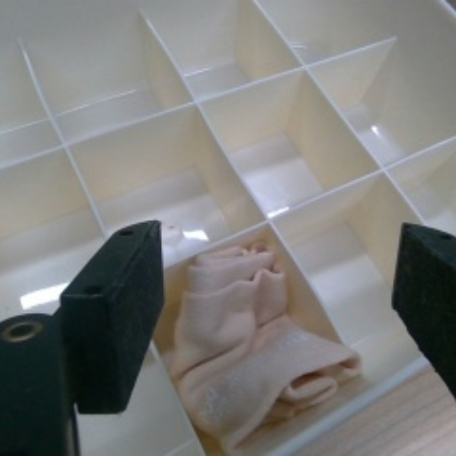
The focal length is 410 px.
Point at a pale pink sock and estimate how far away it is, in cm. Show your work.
Location: (255, 346)
Endpoints: (188, 285), (292, 411)
Span in pixels = sqrt((292 - 188)**2 + (411 - 285)**2) = 163 px
Physical span ~ 5.3 cm
Depth = focal length * physical span / span in pixels = 410 * 5.3 / 163 = 13.3 cm
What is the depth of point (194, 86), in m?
0.242
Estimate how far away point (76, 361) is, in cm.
6.9
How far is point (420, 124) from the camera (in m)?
0.217
